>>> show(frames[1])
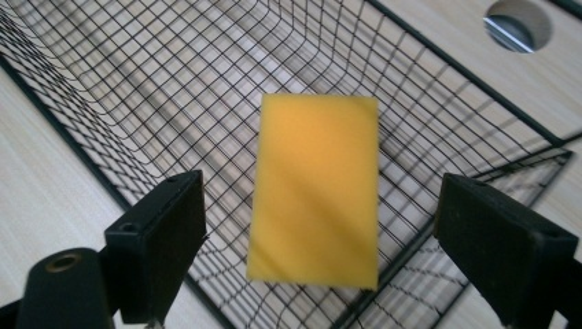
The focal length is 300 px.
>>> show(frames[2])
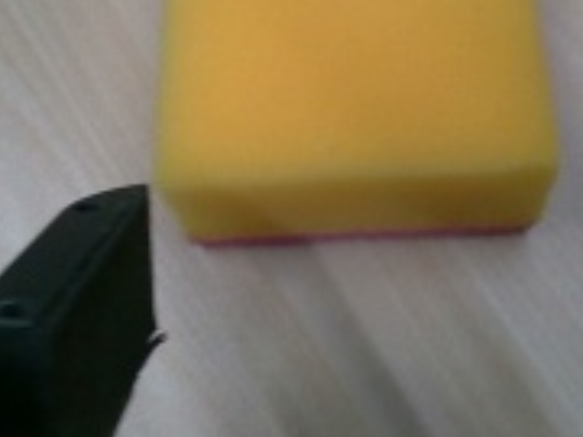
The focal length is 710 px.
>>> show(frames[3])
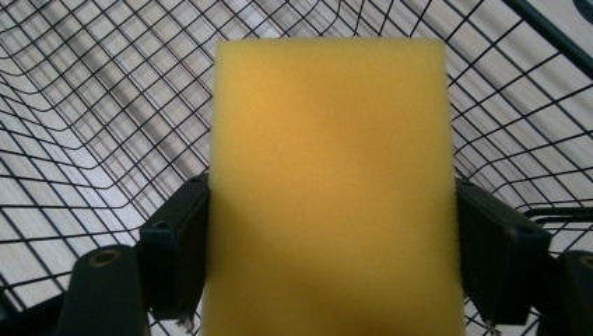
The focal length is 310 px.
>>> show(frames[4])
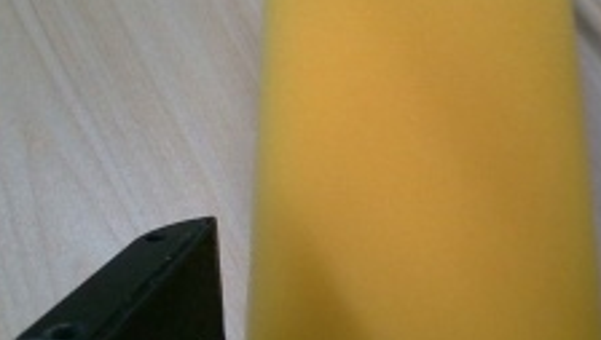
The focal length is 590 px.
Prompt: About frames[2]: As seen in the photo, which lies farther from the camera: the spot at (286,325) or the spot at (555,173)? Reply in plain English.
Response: It would be the spot at (286,325).

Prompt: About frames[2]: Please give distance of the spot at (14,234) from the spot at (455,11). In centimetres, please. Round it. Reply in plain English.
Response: approx 10 cm

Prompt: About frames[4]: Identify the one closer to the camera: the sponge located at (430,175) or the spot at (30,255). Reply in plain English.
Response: The sponge located at (430,175).

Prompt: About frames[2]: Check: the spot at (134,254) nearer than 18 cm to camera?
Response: Yes

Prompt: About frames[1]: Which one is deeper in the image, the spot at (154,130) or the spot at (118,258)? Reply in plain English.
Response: Probably the spot at (154,130).

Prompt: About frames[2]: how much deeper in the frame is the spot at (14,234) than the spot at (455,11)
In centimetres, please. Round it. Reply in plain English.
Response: About 3 cm.

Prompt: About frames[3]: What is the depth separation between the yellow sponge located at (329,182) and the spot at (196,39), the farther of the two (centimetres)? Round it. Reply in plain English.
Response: Something like 8 cm.

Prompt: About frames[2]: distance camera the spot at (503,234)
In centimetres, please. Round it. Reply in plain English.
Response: Maybe 14 cm.

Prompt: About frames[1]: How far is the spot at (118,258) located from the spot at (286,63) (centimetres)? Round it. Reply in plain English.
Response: ~19 cm

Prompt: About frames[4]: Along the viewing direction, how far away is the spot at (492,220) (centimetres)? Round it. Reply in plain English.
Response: The camera is 11 cm from the spot at (492,220).

